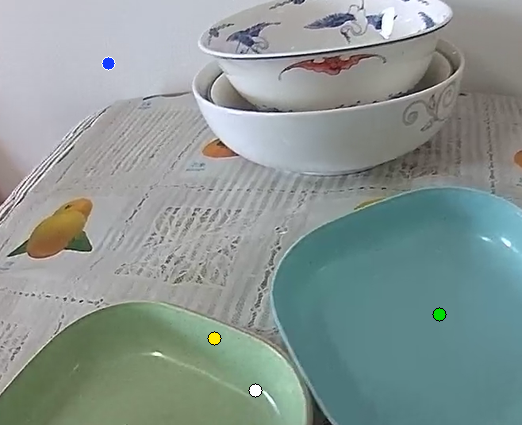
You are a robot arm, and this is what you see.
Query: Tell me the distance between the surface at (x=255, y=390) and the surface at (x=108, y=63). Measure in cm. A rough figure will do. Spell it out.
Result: Forty-six centimetres.
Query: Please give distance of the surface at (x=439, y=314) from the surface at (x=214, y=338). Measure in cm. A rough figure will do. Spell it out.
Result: Eleven centimetres.
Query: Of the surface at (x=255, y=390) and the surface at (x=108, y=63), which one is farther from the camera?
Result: The surface at (x=108, y=63).
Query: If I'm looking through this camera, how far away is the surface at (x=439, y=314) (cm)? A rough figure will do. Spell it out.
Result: Twenty-two centimetres.
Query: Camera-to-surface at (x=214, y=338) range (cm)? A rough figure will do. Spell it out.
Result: Twenty-two centimetres.
